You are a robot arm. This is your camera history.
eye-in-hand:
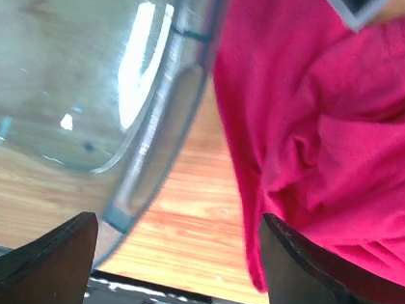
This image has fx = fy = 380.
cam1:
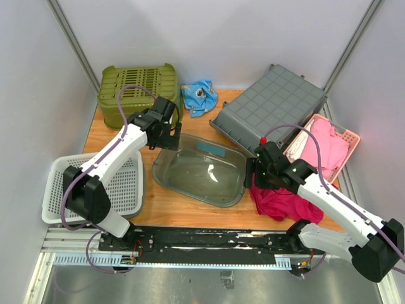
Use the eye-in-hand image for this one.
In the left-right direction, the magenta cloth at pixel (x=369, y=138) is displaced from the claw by 3 inches to the right.
